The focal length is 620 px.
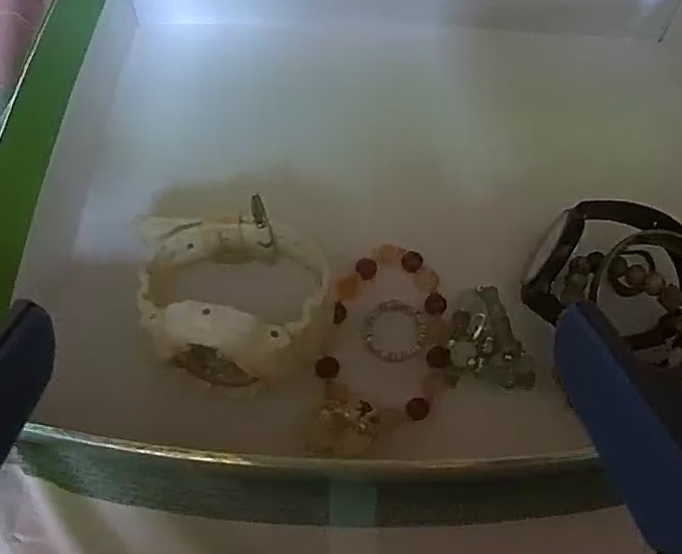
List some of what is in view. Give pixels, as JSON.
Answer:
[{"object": "cream plastic wristwatch", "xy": [217, 296]}, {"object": "small sparkling silver ring", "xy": [395, 331]}]

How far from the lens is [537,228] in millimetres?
235

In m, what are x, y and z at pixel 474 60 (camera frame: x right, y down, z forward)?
(0.063, -0.097, 0.267)

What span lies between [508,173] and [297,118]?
91mm

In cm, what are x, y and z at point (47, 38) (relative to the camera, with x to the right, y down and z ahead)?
(-10.2, -7.8, 18.5)

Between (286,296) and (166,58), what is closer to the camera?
(286,296)

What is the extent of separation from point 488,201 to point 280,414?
11.3 centimetres

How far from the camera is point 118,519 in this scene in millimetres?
190

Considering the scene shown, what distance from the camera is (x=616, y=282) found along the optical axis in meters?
0.204

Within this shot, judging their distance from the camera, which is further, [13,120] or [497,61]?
[497,61]

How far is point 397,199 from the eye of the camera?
239mm

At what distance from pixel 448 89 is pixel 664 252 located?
0.117 meters

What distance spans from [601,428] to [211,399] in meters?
0.144

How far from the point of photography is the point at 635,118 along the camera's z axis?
0.841 ft

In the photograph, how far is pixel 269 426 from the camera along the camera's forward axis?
0.205m

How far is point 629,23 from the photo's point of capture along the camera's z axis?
0.860 feet

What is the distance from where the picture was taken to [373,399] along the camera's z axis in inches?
8.23
